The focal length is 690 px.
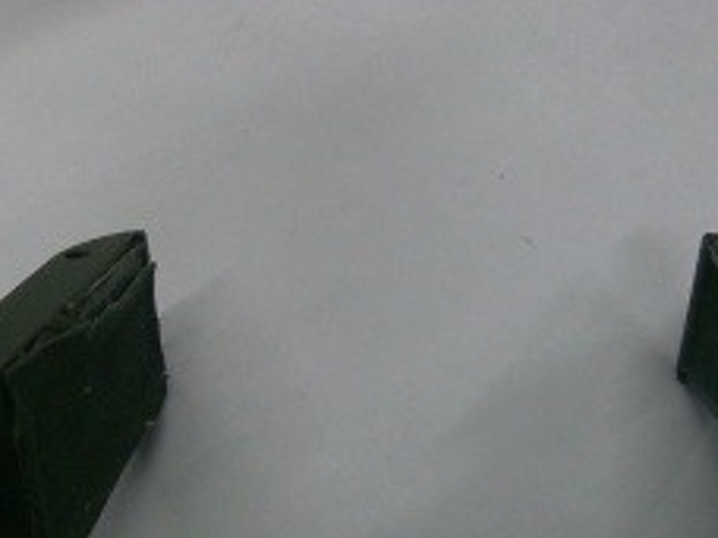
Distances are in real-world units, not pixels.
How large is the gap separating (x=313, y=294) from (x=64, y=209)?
4.5 cm

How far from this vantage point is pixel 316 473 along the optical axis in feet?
0.32

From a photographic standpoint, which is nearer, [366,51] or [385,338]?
[385,338]

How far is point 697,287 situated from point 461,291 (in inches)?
1.37

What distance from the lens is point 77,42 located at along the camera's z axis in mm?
133

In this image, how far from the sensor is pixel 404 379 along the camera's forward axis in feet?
0.34

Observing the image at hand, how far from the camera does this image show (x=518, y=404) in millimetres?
101

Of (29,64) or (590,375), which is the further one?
(29,64)

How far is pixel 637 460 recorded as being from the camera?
0.10m

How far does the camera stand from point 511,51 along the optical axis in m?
0.13

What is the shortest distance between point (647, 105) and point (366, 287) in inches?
2.54

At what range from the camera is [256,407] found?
10.1 centimetres

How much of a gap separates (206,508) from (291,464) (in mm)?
13

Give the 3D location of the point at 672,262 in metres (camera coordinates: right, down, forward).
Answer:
(0.052, -0.001, 0.111)

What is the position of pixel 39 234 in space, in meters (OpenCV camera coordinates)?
(-0.053, -0.006, 0.114)

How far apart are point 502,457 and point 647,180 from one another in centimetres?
5.6

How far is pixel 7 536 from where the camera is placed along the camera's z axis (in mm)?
65

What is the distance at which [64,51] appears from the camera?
0.433 ft

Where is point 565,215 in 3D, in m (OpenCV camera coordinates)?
(0.035, -0.009, 0.116)

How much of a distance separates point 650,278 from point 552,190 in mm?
22

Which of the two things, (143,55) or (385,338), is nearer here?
(385,338)
